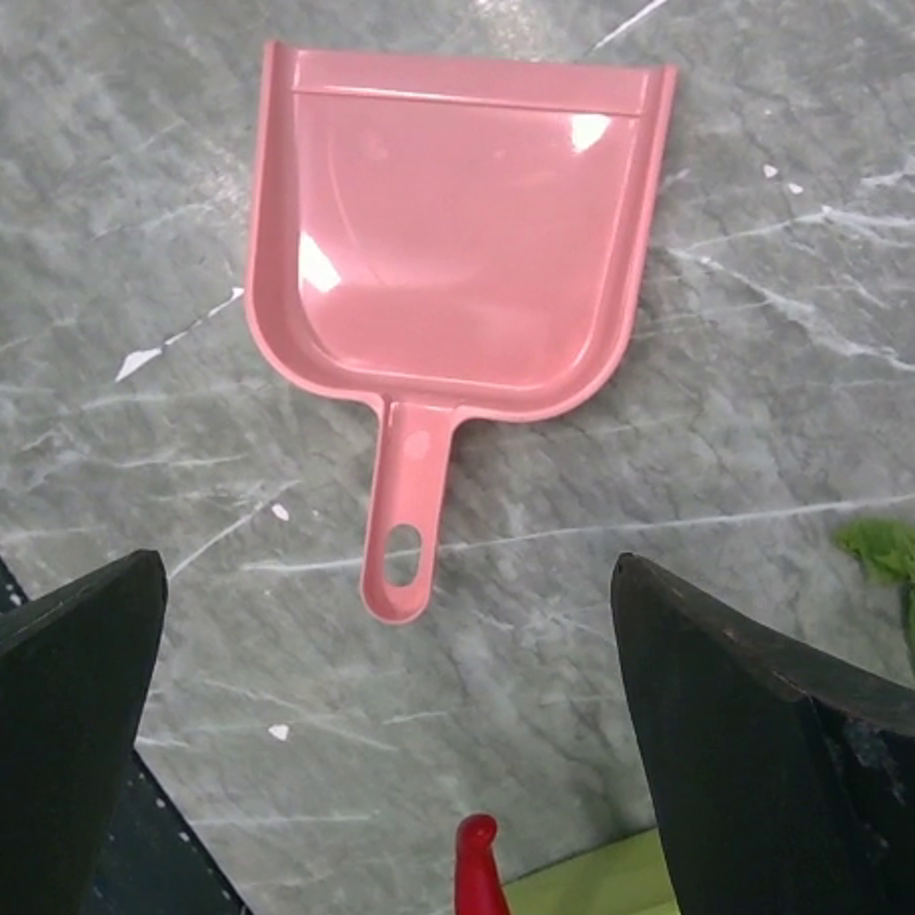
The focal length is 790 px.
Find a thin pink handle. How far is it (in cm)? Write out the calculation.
Position in the image: (417, 431)
Edges: (393, 623), (420, 405)
Size in pixels = sqrt((420 - 393)^2 + (623 - 405)^2) = 220 px
Physical size: about 8.1 cm
Depth = focal length * physical size / size in pixels = 790 * 8.1 / 220 = 29.1 cm
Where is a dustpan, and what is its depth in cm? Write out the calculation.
Position in the image: (447, 239)
Edges: (428, 604), (470, 59)
Size in pixels = sqrt((470 - 428)^2 + (604 - 59)^2) = 547 px
Physical size: about 19.6 cm
Depth = focal length * physical size / size in pixels = 790 * 19.6 / 547 = 28.3 cm
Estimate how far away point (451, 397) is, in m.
0.297
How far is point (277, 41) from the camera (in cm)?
28.5
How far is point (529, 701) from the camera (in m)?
0.339
